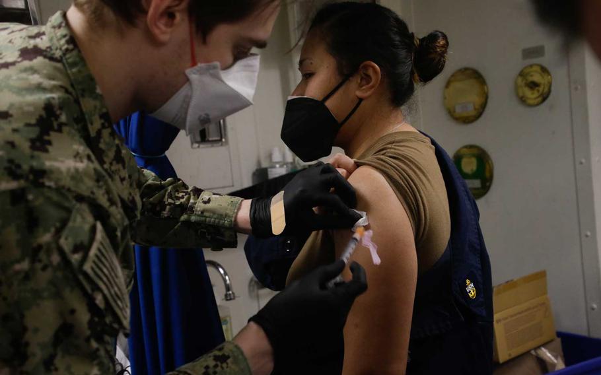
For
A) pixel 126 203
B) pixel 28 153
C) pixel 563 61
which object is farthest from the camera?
pixel 563 61

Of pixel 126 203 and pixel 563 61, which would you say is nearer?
pixel 126 203

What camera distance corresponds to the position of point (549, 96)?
207 cm

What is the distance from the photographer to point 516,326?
6.48 ft

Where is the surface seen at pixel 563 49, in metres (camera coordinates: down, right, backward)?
(-0.56, 1.07, -1.94)

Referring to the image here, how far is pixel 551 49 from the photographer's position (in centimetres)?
205

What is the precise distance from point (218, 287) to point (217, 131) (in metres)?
0.75

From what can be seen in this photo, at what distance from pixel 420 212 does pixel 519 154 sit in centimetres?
145

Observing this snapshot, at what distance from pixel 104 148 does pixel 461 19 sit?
6.72 feet

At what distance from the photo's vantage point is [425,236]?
1.03m

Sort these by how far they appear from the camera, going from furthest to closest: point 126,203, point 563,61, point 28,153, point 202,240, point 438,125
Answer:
1. point 438,125
2. point 563,61
3. point 202,240
4. point 126,203
5. point 28,153

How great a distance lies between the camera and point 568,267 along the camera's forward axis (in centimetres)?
211

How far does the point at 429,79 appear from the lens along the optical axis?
1.32 m

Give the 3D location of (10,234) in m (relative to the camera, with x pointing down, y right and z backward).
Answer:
(0.06, -0.34, -0.56)

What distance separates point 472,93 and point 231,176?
1243 mm

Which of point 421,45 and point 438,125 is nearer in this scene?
point 421,45

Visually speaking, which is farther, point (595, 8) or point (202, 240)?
point (202, 240)

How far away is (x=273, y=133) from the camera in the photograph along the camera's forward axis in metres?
2.46

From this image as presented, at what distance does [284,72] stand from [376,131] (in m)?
1.35

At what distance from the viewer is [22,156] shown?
22.4 inches

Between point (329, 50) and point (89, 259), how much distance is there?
85 centimetres

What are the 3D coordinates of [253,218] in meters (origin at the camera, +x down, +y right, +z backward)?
(0.07, -0.10, -1.07)

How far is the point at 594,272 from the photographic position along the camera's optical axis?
6.64ft
